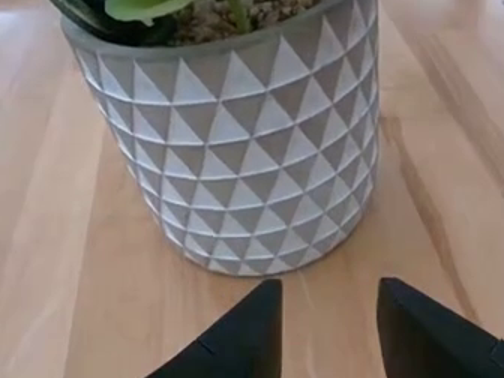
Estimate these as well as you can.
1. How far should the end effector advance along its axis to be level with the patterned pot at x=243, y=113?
7.8 centimetres
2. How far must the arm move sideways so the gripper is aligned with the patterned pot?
2.6 centimetres to the left
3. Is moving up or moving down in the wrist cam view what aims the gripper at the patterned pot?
up
